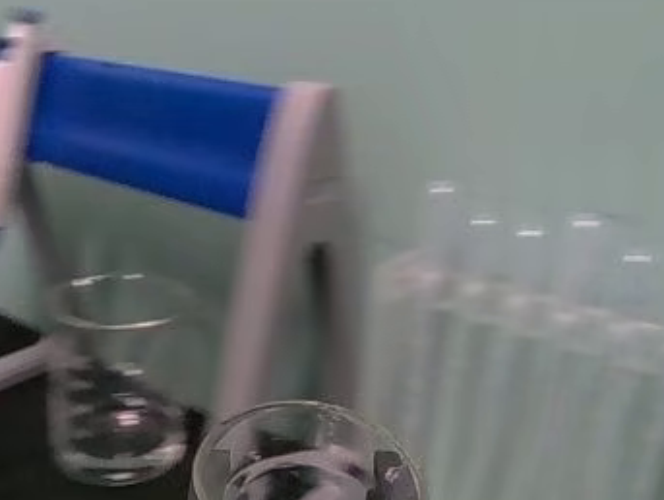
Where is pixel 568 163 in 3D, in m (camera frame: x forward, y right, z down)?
(0.394, 0.118, -0.044)

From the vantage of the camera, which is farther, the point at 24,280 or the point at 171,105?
the point at 24,280

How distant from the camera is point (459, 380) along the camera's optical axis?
0.46 m

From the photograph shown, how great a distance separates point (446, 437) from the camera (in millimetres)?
470

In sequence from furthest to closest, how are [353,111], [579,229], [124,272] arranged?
[124,272] → [353,111] → [579,229]

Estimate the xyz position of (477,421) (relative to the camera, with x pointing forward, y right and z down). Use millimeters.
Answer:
(456, 84, 100)

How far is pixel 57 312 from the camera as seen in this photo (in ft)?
1.49

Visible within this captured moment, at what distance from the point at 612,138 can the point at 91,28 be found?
1.259ft

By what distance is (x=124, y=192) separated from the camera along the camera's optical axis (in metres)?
0.59

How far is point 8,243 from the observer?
68.0 centimetres

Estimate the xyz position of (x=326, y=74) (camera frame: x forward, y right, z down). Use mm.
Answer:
(460, -4, -106)

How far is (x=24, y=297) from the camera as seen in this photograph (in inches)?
27.09

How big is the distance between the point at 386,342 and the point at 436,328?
0.07 m

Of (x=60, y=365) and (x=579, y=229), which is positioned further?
(x=60, y=365)

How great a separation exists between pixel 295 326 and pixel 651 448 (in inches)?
8.87

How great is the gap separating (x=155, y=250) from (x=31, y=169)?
11.1 cm

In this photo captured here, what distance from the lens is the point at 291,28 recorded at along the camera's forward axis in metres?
0.47

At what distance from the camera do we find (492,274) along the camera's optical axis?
1.255 ft

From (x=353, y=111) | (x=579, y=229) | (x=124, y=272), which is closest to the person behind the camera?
(x=579, y=229)

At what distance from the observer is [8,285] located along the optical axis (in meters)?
0.70

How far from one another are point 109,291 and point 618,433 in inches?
13.03

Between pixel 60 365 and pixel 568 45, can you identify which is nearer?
pixel 568 45

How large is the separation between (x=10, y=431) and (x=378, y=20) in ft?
1.24
